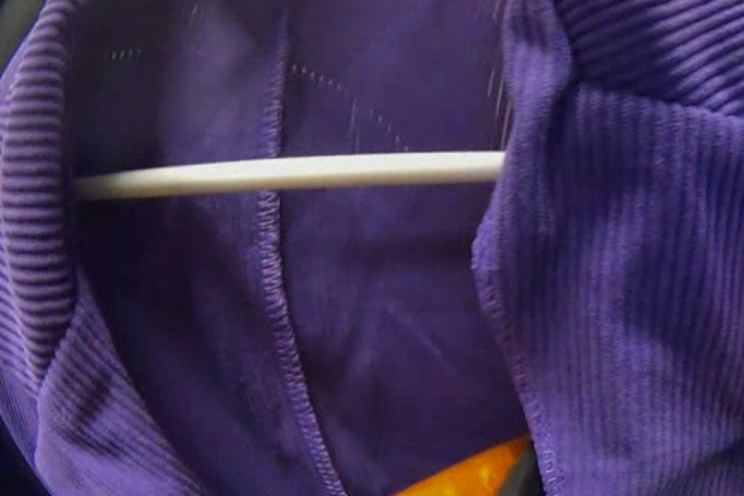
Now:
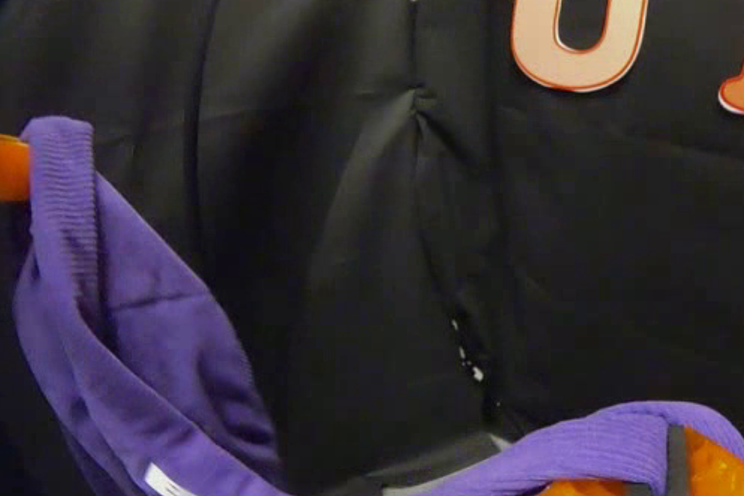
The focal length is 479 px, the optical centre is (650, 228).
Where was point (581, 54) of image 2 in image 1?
hidden
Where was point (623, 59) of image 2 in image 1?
hidden
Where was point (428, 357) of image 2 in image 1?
out of view
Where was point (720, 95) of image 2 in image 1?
out of view
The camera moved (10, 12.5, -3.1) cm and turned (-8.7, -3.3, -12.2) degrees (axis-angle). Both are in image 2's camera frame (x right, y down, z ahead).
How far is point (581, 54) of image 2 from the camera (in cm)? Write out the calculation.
In image 1: hidden, so can't triangulate
Depth ≈ 77.9 cm
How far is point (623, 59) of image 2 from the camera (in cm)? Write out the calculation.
In image 1: hidden, so can't triangulate
Depth ≈ 74.6 cm
